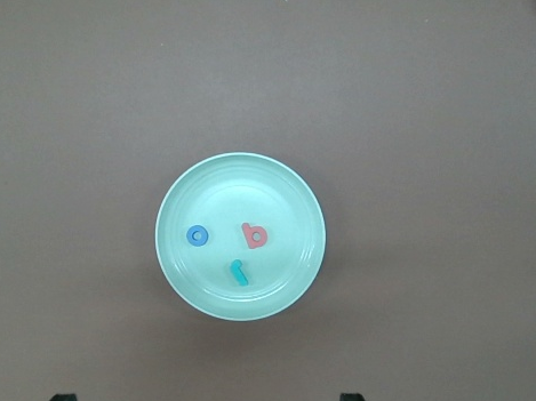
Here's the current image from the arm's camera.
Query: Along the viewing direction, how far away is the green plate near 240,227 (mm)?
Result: about 532 mm
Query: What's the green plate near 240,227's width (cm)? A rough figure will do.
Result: about 20 cm
